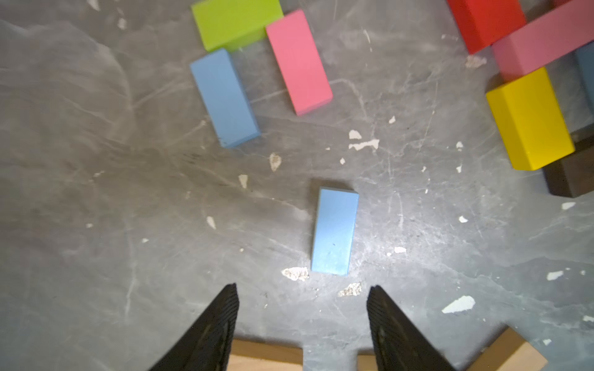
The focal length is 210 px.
The physical length of the light blue block comes to roughly 6.2 centimetres.
The width of the light blue block is 3.0 centimetres.
The estimated distance from the light blue block at pixel (334, 231) to the counter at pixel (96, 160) is 20.5 centimetres.
The light blue block lies at roughly 15.6 centimetres from the camera.
In this image, the depth of the counter is roughly 17.4 centimetres.
